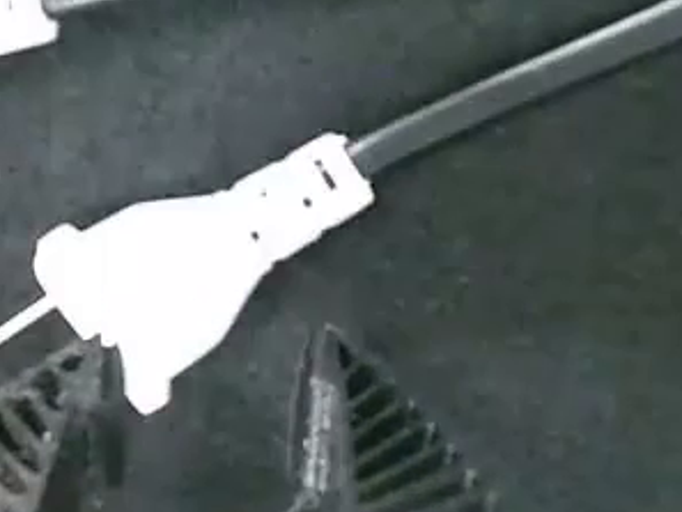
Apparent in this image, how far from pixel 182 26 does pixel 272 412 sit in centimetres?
5.4

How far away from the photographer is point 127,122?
12.8 cm

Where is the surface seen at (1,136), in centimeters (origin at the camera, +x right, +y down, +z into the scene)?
(-4.3, -1.5, 12.9)

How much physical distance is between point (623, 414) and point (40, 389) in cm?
7.4

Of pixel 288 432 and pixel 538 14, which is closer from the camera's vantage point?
pixel 538 14

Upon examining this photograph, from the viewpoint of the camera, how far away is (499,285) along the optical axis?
0.440 feet

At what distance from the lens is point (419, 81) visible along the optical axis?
0.12m

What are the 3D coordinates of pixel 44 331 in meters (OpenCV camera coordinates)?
(-0.041, 0.011, 0.140)

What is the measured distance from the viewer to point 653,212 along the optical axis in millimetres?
130

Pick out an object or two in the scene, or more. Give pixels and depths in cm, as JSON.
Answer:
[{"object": "small white two-prong plug", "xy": [168, 274], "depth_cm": 12.8}]

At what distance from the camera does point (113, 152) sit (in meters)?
0.13

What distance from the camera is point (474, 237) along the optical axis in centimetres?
13.2

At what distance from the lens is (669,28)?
0.12m

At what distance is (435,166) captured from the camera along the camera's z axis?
12.9cm

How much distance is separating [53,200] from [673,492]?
0.09 m

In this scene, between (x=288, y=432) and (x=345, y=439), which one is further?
(x=288, y=432)

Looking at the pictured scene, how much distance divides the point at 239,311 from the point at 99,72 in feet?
0.12
